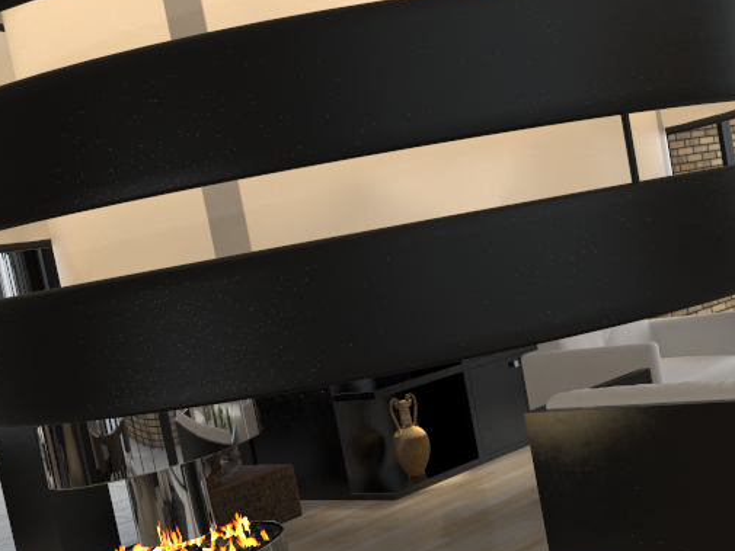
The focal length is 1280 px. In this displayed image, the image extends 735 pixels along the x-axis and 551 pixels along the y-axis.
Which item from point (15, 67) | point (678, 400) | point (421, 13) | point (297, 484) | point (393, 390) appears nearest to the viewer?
point (421, 13)

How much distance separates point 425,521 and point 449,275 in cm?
613

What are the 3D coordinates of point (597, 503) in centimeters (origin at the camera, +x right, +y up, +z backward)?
(82, -82, -452)

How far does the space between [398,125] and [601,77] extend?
10 cm

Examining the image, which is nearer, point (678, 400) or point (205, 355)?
point (205, 355)

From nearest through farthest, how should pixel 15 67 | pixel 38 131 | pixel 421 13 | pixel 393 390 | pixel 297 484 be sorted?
pixel 421 13 → pixel 38 131 → pixel 15 67 → pixel 393 390 → pixel 297 484

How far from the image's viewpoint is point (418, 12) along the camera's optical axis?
574 mm

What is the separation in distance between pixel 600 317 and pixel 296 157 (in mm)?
158

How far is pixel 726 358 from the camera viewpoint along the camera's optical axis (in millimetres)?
6639

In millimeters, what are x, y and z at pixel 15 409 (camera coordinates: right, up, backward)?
(-176, -68, -660)

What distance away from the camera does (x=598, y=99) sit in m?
0.60

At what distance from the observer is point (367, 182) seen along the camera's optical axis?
645 millimetres

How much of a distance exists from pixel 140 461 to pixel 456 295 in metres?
3.54

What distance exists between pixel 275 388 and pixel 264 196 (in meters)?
0.11

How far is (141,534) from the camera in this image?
411 cm

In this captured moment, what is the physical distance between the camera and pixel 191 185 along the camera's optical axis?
59cm

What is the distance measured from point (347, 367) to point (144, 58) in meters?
0.16

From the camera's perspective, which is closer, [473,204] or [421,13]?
[421,13]

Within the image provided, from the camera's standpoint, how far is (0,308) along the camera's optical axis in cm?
65

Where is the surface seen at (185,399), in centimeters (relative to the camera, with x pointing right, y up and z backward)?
(-8, -6, -60)

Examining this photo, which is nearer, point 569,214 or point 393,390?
point 569,214

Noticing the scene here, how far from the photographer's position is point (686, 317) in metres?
6.98

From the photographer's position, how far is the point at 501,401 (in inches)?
314
